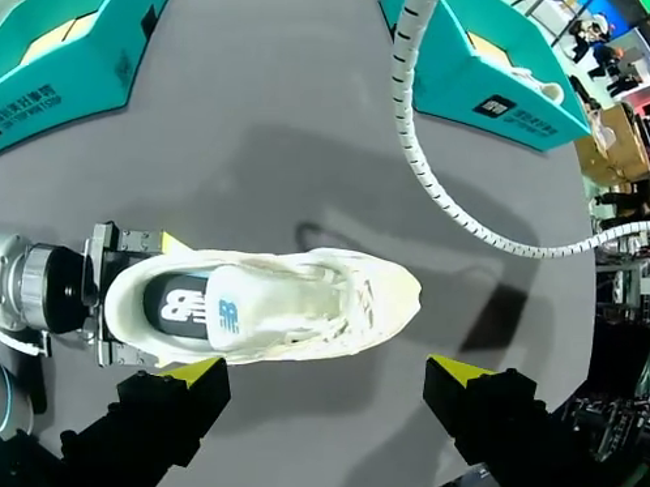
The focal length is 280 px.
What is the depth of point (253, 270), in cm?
20.4
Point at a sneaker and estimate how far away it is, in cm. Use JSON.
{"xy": [282, 308], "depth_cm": 20.8}
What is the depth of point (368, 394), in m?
0.304
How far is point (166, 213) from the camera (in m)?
0.258
